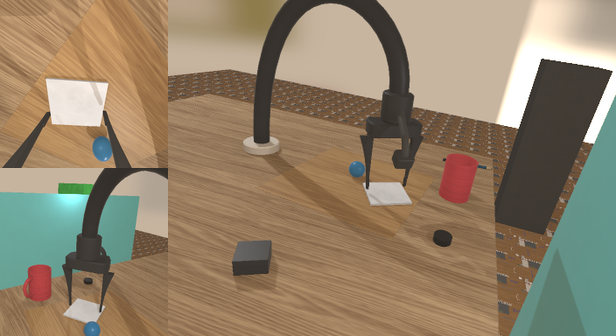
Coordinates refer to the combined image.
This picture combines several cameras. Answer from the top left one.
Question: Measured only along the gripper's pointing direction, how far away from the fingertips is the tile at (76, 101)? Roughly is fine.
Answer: approximately 1 cm

